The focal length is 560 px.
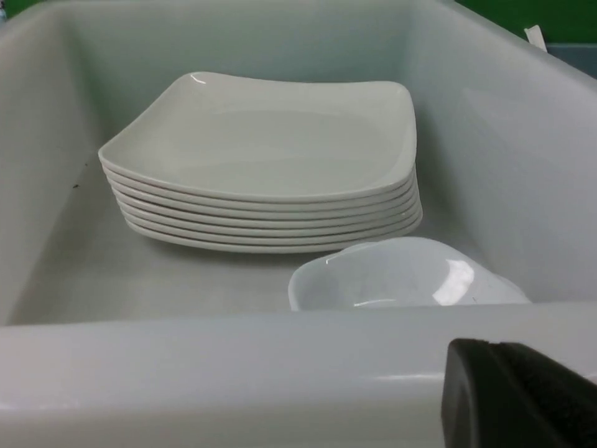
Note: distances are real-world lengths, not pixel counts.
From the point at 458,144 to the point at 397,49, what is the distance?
167 mm

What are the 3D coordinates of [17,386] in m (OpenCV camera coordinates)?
(-0.068, 0.039, 0.134)

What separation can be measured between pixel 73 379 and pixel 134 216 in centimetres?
28.2

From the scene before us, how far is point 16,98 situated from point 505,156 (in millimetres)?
363

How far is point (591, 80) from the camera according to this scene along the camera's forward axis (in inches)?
13.50

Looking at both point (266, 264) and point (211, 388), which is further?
point (266, 264)

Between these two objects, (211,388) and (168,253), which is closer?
(211,388)

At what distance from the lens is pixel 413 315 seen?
0.517 feet

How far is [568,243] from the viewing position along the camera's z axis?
1.091 feet

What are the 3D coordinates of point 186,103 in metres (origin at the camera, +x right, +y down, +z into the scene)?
(-0.106, -0.114, 0.533)

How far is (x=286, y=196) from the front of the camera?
1.225ft

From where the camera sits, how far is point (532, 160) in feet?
1.221

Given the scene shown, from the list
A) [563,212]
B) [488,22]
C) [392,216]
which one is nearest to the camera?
[563,212]

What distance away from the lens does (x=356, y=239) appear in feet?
1.307

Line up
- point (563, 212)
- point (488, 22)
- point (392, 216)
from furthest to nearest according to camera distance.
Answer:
point (488, 22)
point (392, 216)
point (563, 212)

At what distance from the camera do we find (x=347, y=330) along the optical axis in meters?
0.152

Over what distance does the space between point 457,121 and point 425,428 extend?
1.261ft

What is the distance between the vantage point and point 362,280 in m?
0.355

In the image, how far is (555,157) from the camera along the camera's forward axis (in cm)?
34.8

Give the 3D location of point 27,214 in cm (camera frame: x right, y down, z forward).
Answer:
(-20.4, -0.7, 41.9)

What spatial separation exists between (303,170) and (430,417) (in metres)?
0.313

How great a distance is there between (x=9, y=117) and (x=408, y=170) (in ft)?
0.954

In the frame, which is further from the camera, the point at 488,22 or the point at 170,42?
the point at 170,42
